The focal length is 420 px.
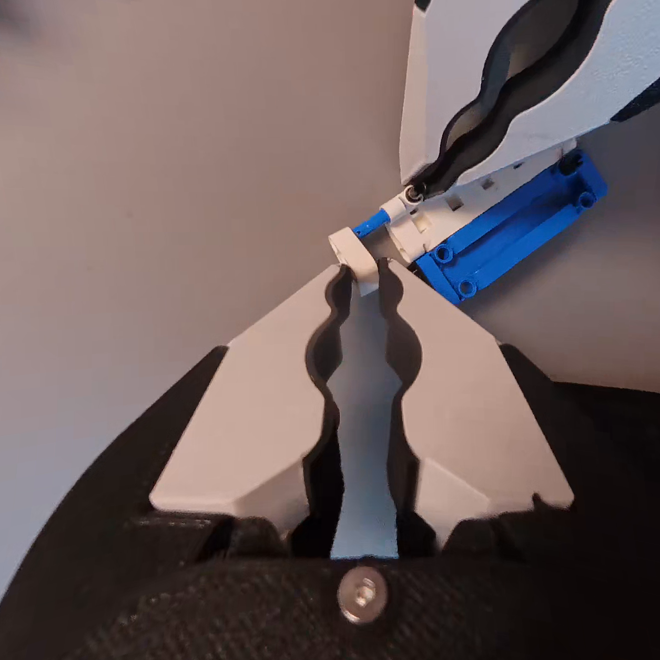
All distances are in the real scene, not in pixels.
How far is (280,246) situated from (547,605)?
0.419ft

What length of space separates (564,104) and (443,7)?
41 millimetres

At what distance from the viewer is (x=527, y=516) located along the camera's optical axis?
6.2cm

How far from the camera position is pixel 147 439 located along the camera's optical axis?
0.255 ft

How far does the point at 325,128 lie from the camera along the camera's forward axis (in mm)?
144

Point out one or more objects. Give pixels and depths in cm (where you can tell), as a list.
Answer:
- table [189, 127]: 13.3 cm
- white connector [353, 256]

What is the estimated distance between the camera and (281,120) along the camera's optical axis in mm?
139

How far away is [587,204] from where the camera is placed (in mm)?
162

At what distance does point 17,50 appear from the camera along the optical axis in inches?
4.61

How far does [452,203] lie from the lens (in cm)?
15.9

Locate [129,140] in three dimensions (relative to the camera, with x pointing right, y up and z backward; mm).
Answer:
(-59, 58, -130)

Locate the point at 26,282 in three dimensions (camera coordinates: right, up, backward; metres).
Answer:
(-0.089, 0.015, -0.135)

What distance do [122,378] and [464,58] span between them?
142 mm

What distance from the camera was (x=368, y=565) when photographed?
2.15 inches
